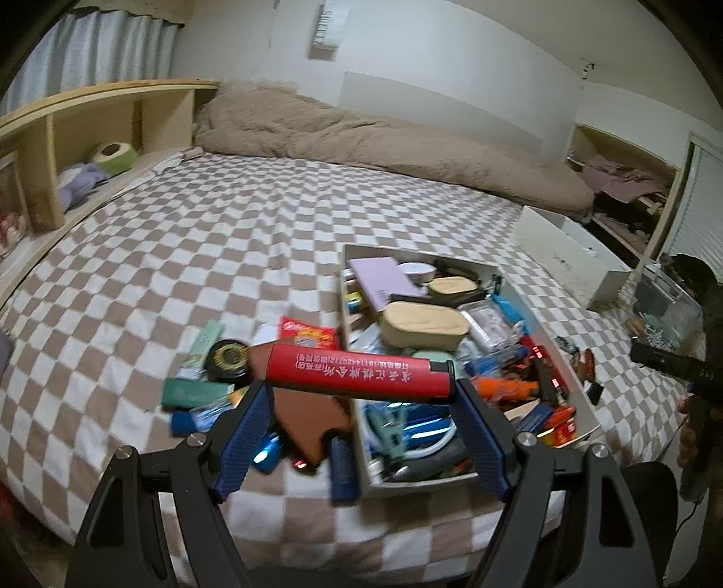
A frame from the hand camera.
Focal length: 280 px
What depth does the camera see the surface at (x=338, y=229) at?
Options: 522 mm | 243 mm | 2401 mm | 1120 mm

522 mm

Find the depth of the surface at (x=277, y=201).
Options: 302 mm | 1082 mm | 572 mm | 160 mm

572 mm

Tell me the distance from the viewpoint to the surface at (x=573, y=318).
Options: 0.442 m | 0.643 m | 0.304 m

0.442 m

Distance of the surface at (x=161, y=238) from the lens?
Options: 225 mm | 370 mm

370 mm

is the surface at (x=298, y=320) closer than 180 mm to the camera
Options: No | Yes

No

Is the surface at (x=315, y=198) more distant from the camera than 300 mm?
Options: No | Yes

Yes

